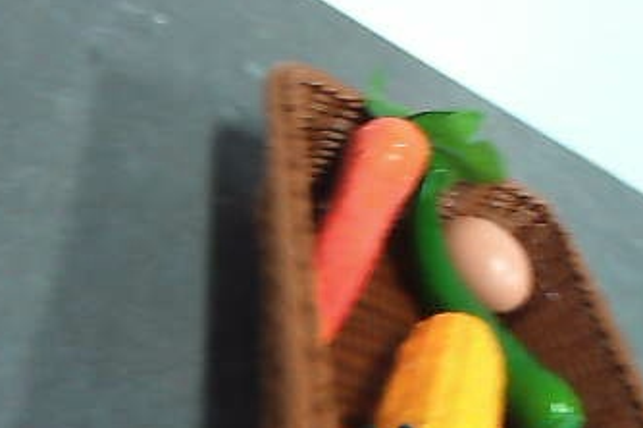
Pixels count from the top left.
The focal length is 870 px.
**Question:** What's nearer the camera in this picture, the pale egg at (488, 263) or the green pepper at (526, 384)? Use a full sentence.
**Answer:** Comparing how far the pale egg at (488, 263) and the green pepper at (526, 384) are from the camera, the nearer is the green pepper.

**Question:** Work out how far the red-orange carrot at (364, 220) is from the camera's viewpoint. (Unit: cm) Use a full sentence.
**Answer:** The red-orange carrot at (364, 220) is at a depth of 38.5 cm.

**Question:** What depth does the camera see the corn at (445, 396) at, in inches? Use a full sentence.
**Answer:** The distance between the lens and the corn at (445, 396) is 12.2 in.

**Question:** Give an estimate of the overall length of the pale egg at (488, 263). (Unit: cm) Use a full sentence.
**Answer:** The estimated length of the pale egg at (488, 263) is 5.7 cm.

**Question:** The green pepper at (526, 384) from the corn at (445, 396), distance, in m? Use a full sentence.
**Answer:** The actual distance between the green pepper at (526, 384) and the corn at (445, 396) is close to 0.090 m.

